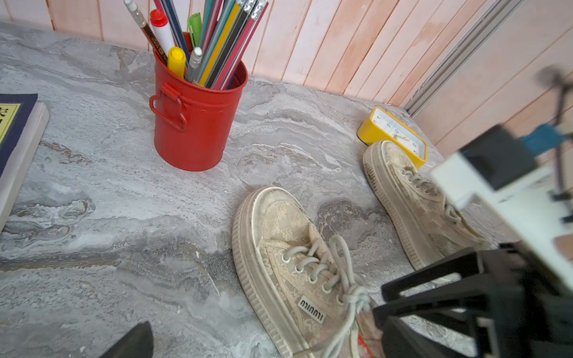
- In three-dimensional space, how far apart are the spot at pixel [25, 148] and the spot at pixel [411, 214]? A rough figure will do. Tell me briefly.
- Just about 19 in.
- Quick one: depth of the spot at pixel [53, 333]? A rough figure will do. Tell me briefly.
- About 6 in.
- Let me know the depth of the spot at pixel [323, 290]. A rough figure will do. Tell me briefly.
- The camera is 8 in from the spot at pixel [323, 290].
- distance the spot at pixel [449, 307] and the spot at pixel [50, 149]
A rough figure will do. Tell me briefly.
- Roughly 15 in in a straight line.
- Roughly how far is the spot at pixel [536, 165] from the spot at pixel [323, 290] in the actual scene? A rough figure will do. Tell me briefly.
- roughly 6 in
